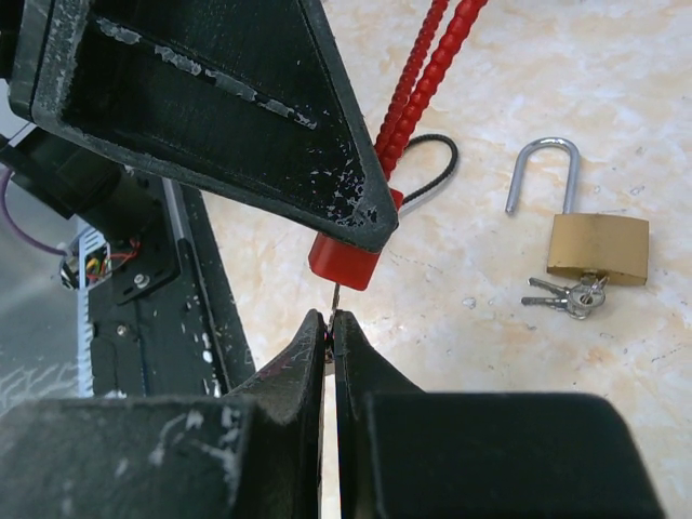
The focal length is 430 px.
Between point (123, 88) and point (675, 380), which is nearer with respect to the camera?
point (123, 88)

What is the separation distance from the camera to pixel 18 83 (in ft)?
0.262

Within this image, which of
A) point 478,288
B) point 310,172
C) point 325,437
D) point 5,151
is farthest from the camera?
point 5,151

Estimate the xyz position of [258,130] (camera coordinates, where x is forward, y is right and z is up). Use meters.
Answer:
(0.099, -0.020, 0.031)

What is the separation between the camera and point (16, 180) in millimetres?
338

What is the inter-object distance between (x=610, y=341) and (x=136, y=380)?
0.355 metres

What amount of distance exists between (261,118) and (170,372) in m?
0.308

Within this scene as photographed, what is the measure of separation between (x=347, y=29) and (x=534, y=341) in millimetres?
462

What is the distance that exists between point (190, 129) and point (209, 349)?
28.5 cm

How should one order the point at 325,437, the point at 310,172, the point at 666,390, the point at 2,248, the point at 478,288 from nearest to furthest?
the point at 325,437
the point at 310,172
the point at 666,390
the point at 478,288
the point at 2,248

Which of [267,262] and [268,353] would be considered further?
[267,262]

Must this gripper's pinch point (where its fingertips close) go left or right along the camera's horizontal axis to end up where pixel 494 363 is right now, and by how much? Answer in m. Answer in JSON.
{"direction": "right", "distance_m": 0.100}

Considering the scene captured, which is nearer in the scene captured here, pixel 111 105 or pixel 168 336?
pixel 111 105

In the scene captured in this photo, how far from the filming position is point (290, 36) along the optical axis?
0.092 metres

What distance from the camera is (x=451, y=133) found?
389 millimetres

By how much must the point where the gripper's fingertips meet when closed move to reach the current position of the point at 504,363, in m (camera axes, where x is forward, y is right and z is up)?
(0.121, 0.105, -0.044)

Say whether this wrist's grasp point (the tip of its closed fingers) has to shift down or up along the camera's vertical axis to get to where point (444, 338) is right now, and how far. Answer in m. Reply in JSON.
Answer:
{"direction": "down", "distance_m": 0.032}

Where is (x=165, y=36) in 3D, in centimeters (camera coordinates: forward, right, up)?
(9.0, -3.8, 4.9)

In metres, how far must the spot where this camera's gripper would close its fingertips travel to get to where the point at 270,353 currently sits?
0.198

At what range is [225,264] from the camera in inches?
15.67

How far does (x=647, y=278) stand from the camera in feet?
0.838

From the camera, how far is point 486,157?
1.186ft

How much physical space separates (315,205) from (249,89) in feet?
0.103

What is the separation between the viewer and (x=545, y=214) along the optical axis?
315 mm

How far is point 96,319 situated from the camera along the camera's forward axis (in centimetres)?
40.7

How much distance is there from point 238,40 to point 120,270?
1.313 ft

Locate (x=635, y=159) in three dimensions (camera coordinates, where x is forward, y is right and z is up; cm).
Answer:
(31.4, 21.7, 7.8)
